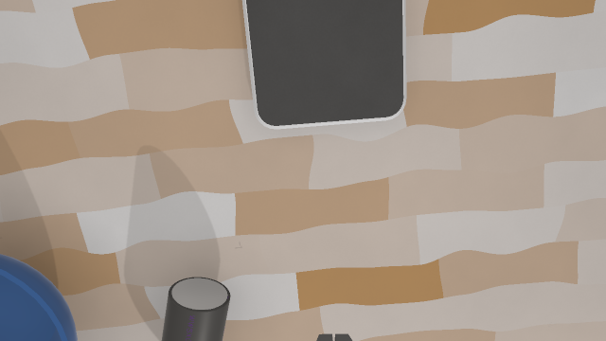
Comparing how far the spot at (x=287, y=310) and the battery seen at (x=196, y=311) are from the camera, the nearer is the battery seen at (x=196, y=311).
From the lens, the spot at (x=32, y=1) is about 196 mm away.
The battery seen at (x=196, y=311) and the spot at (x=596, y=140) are 231 mm apart.
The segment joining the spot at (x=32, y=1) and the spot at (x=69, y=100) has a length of 49 mm.
